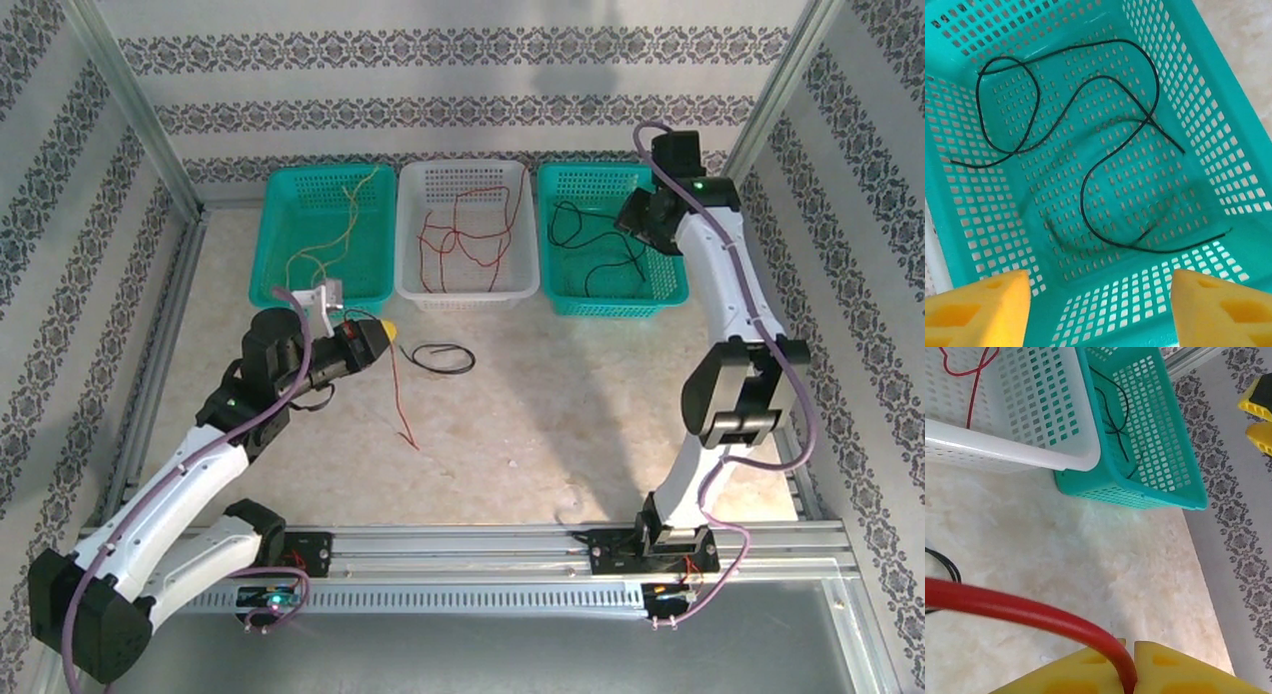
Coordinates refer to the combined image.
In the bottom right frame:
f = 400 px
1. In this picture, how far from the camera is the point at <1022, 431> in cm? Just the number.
44.1
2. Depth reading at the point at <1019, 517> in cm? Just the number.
43.5
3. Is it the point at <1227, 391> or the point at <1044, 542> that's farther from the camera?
point at <1227, 391>
